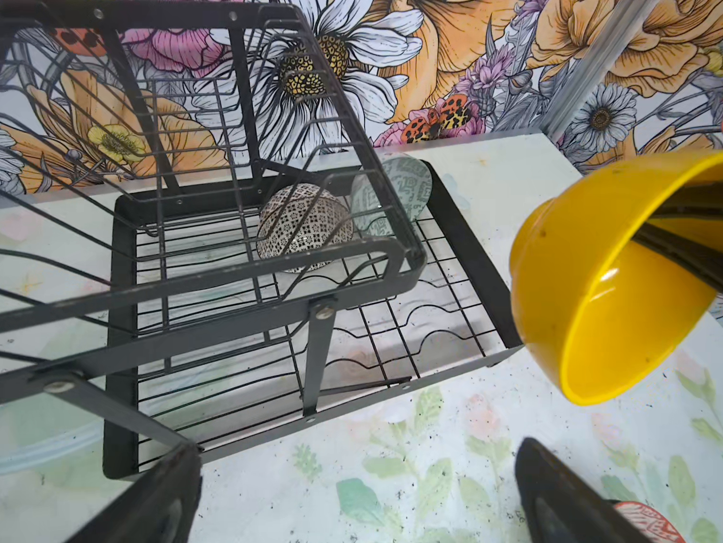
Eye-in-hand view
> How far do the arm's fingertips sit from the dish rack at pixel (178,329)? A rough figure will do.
Roughly 8 centimetres.
